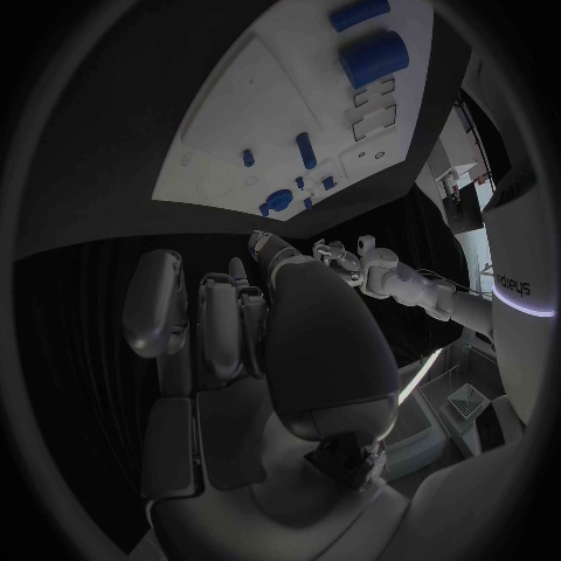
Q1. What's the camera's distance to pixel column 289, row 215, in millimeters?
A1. Its depth is about 480 mm.

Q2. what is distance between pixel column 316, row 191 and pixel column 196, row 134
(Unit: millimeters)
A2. ~301 mm

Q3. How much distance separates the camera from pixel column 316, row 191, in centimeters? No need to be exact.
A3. It's roughly 35 cm from the lens.

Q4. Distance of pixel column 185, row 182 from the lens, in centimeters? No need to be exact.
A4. The camera is 18 cm from pixel column 185, row 182.

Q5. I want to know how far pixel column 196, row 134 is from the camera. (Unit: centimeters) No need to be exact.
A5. Pixel column 196, row 134 sits about 11 cm away.

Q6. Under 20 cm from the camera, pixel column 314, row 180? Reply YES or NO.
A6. NO

